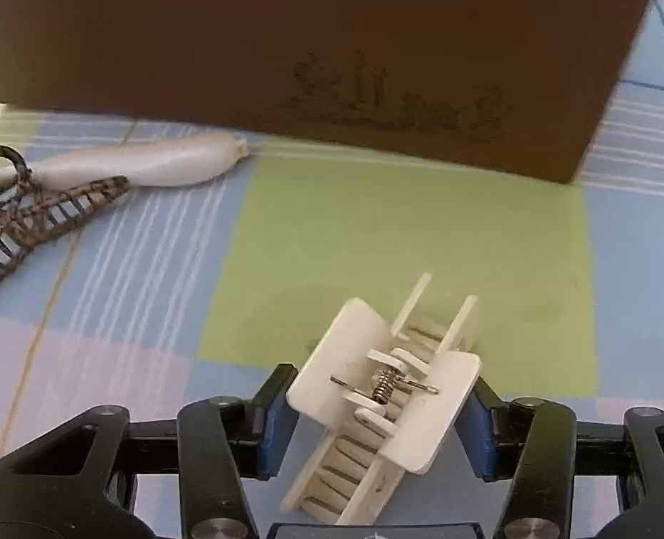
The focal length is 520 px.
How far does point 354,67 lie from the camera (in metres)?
0.192

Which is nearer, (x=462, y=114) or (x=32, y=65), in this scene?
(x=462, y=114)

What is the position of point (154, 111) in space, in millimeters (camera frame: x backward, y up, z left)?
(-249, 78, 90)

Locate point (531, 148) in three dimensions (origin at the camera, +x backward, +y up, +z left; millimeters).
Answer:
(-204, 49, -81)

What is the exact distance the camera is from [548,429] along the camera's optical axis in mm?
82

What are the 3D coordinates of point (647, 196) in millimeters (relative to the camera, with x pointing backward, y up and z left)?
(-209, 32, -142)

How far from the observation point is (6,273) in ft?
0.716

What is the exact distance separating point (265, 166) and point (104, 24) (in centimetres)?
9.9

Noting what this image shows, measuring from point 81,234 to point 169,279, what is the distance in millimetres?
56

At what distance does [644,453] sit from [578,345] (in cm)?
11.9

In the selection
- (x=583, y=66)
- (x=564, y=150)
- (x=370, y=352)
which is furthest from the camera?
(x=564, y=150)

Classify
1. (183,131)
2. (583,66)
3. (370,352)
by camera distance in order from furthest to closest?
(183,131), (583,66), (370,352)

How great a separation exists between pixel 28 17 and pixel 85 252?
11.8cm

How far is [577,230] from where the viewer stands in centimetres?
20.5

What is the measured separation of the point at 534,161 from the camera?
0.688 ft

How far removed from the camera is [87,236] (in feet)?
0.745

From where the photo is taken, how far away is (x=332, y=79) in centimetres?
20.1

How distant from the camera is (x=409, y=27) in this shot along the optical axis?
0.168 m

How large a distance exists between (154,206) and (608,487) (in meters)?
0.215

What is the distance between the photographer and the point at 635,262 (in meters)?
0.195

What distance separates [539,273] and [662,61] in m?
0.173

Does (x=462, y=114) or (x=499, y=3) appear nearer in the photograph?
(x=499, y=3)
